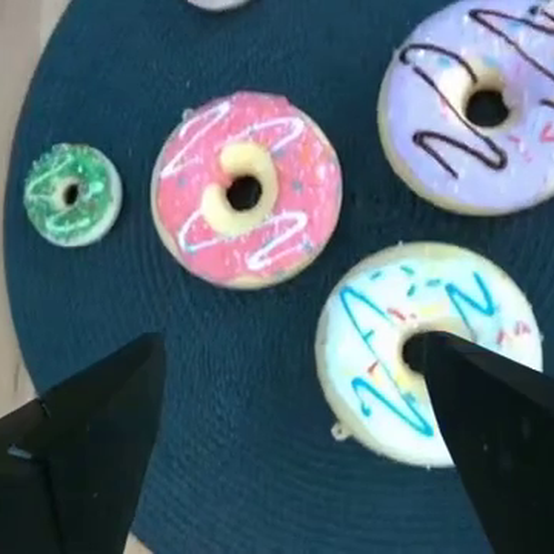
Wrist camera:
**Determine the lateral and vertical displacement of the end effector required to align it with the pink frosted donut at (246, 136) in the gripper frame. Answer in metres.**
left by 0.015, up by 0.037

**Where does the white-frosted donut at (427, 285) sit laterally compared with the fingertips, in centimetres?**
right by 4.9

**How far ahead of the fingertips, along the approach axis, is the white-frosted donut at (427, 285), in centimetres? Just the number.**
6.9

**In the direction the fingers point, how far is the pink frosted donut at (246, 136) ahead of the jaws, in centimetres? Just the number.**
11.3

